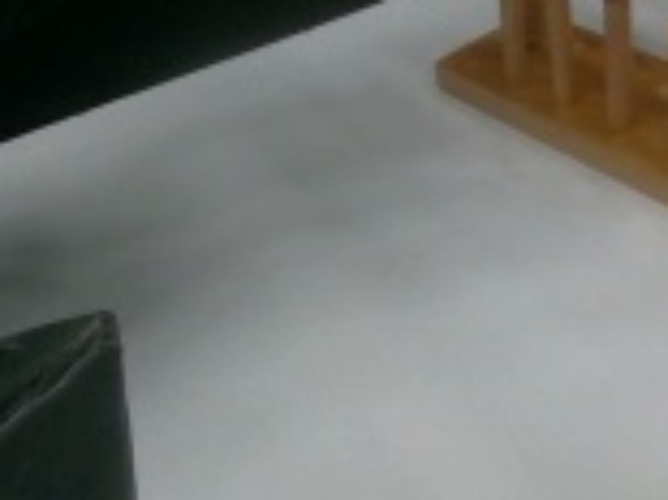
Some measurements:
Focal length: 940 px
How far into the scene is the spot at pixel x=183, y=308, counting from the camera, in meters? 0.367m
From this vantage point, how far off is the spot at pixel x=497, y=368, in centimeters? 30.7cm
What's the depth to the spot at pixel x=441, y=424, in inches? 11.6in
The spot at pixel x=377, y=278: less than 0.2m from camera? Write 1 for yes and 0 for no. 0
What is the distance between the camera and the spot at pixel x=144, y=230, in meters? 0.411m
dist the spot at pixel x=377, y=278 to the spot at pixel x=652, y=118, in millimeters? 132mm
